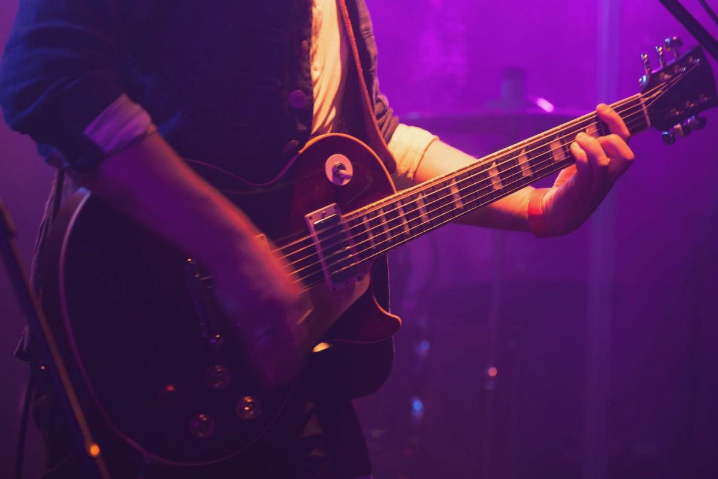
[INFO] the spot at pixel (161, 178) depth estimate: 99.3 cm
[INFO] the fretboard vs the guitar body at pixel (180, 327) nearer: the guitar body
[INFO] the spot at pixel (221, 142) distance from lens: 106.7 cm
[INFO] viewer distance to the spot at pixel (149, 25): 103.4 cm
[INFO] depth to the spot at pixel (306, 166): 111.5 cm
